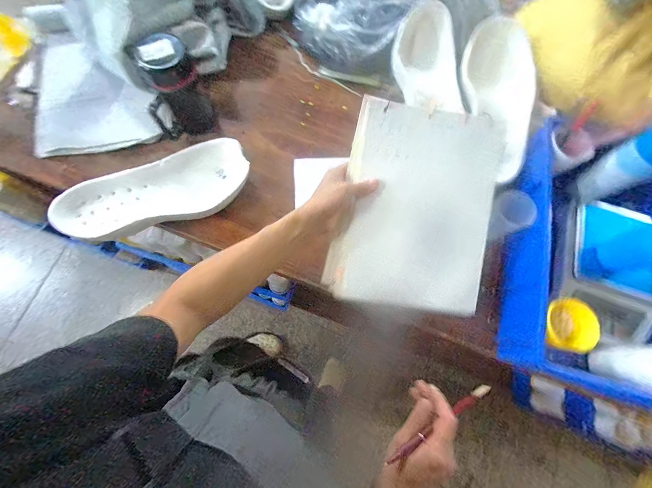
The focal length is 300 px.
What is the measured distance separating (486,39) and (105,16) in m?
0.67

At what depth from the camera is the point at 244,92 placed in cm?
57.7

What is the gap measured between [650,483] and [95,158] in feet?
6.70

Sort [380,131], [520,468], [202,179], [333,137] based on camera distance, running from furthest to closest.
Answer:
[520,468], [333,137], [202,179], [380,131]

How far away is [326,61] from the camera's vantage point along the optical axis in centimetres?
59.8

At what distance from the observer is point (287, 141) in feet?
1.84

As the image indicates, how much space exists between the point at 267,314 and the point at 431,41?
3.730 feet

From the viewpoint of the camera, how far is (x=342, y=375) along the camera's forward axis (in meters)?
1.27

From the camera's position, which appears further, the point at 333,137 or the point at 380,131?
the point at 333,137

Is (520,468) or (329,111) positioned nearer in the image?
(329,111)

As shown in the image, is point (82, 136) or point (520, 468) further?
point (520, 468)

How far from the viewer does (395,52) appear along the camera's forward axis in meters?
0.56

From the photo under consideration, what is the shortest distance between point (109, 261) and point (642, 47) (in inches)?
64.70

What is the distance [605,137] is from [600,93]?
0.07 m

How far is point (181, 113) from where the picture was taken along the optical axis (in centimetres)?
51.4

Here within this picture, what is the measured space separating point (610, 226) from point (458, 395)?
109.3 centimetres

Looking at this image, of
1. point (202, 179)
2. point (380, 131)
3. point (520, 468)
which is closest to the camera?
point (380, 131)

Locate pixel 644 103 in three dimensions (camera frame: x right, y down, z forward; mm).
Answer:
(456, -200, 427)

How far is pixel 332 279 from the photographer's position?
1.478 feet

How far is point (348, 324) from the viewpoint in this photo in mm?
1346

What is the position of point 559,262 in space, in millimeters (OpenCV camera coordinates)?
(385, 31, 494)

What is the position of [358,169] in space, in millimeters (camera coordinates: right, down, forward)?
(48, -109, 437)

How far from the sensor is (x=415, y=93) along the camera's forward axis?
1.798 feet
